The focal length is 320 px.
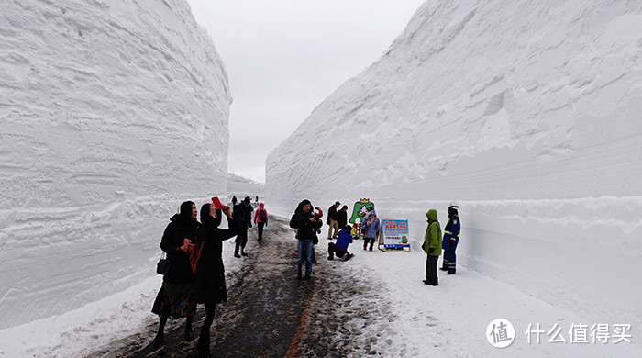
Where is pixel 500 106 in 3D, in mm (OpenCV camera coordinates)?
(4481, -1822, 8047)

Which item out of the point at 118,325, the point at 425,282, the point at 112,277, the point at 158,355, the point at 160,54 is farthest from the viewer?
the point at 160,54

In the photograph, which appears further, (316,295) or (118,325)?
(316,295)

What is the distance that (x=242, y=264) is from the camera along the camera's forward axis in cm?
838

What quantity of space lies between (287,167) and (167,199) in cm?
2563

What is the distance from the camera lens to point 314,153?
85.8 ft

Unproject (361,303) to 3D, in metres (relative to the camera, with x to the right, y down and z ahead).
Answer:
(0.69, 2.09, 5.41)

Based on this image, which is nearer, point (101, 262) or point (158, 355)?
point (158, 355)

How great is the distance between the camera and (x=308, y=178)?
26391mm

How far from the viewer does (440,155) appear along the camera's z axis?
1019cm

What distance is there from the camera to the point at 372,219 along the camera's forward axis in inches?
415

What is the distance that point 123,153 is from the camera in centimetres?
589

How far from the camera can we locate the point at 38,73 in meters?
4.50

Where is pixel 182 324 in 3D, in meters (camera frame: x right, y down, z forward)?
(-1.96, 2.07, 4.58)

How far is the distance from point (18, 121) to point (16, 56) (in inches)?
36.0

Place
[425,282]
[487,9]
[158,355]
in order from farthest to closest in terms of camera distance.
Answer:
[487,9] > [425,282] > [158,355]

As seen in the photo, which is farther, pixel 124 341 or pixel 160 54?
pixel 160 54

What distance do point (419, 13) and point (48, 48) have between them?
53.6ft

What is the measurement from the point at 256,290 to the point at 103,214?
294cm

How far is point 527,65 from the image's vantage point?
7.12 meters

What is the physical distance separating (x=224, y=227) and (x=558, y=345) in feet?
39.7

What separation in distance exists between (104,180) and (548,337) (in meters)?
6.81

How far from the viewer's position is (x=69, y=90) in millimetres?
4922
